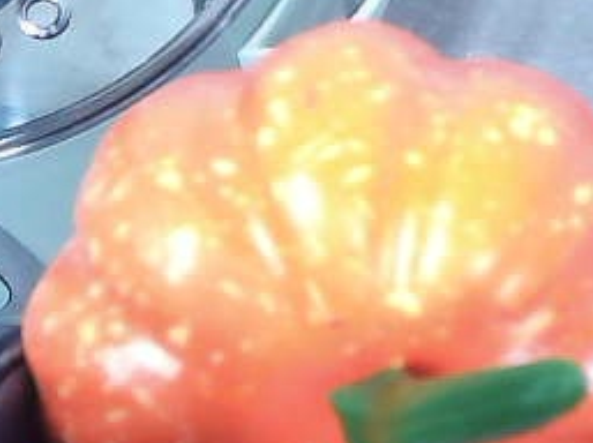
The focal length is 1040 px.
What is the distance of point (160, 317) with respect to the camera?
0.324ft

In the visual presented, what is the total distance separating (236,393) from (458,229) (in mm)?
25

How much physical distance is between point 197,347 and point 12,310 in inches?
11.77

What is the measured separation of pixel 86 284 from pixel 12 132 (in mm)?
224

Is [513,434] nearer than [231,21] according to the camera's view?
Yes

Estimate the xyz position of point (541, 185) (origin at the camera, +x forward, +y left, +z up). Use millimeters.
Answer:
(100, -24, 3)

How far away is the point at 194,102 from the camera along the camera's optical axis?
4.34 inches

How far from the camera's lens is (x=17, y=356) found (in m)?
0.107

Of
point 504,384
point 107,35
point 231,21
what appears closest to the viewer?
point 504,384

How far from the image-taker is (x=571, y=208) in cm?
10.0

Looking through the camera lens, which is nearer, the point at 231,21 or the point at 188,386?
the point at 188,386

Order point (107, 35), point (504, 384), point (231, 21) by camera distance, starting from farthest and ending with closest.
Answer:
point (107, 35) → point (231, 21) → point (504, 384)

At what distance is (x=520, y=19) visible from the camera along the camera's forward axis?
0.475 m

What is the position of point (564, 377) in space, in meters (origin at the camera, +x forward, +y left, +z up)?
(0.093, -0.024, -0.014)

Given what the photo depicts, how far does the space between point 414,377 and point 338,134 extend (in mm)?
24

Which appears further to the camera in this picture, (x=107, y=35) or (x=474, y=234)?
(x=107, y=35)

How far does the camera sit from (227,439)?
0.322 feet

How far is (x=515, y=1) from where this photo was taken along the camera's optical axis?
1.575 feet

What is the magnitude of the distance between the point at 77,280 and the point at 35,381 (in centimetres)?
1.1

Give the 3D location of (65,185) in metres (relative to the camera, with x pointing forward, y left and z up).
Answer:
(0.334, 0.072, 0.012)

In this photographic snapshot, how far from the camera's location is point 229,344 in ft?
0.318

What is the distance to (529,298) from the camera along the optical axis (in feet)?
0.318
